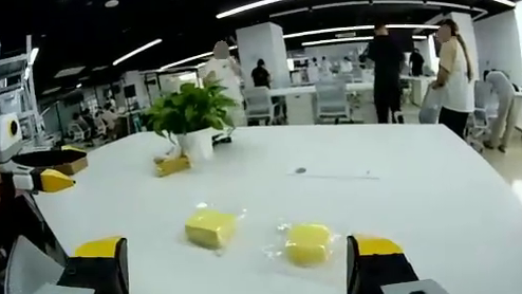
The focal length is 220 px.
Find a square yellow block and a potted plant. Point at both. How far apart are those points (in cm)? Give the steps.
Square yellow block: at (210, 227), depth ≈ 40.5 cm
Potted plant: at (185, 114), depth ≈ 78.0 cm
Gap in the image plane ≈ 29.5 cm
Depth gap = 78.0 - 40.5 = 37.5 cm
Straight-line distance = √(gap in the image plane² + depth gap²) = √(29.5² + 37.5²) = 47.7 cm
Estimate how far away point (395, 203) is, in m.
0.396
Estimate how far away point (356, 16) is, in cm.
490.1
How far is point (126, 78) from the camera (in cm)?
536.1
